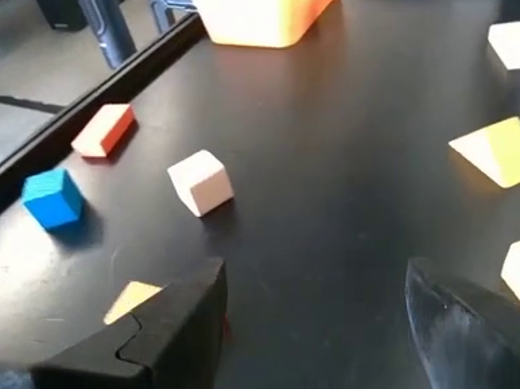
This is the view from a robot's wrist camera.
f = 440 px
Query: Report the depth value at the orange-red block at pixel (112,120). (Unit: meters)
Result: 0.396m
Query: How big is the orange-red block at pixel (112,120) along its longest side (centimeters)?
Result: 6.6cm
